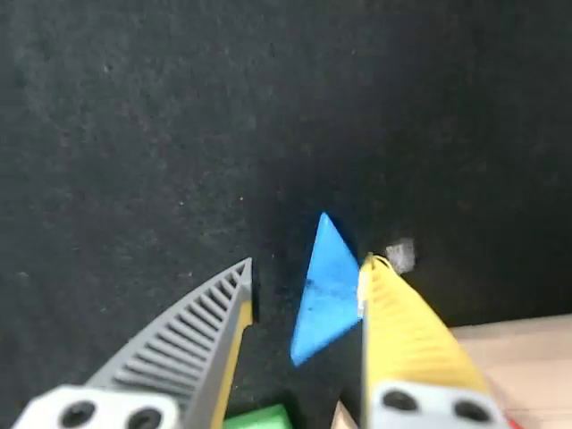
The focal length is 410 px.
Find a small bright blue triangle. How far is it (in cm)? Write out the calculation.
Pixel: (326, 284)
Opposite edges: (304, 288), (356, 300)
Size in the image = √((356 − 304)² + (300 − 288)²) = 53 px
True size ≈ 1.6 cm
Distance = focal length × true size / size in the image = 410 × 1.6 / 53 = 12.4 cm
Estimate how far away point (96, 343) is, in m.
0.129
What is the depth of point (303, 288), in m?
0.122
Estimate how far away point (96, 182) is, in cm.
12.2
